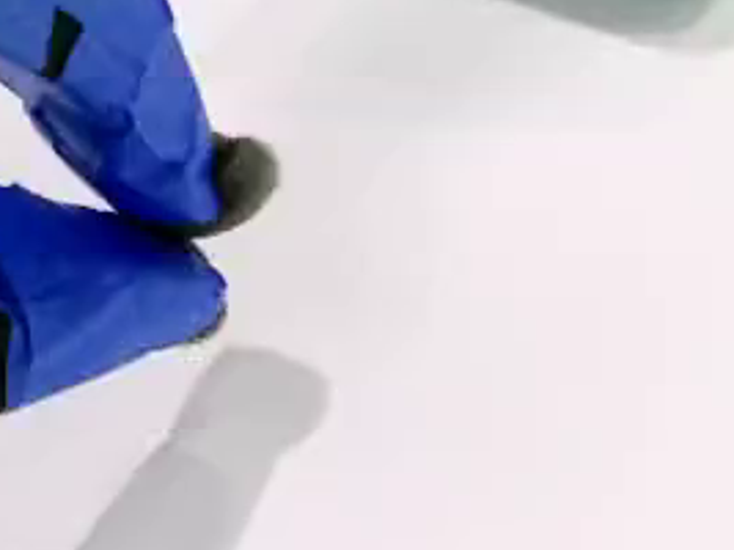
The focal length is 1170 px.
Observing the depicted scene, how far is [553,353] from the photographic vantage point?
0.452 ft

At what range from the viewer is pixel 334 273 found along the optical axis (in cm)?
16.1

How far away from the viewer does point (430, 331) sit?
0.147 metres

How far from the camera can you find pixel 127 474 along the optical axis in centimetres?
14.8

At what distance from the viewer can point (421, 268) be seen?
155 millimetres

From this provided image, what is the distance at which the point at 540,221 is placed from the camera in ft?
0.505

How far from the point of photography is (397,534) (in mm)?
128

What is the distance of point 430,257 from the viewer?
15.7 cm

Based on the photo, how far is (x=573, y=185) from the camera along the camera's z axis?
15.7cm
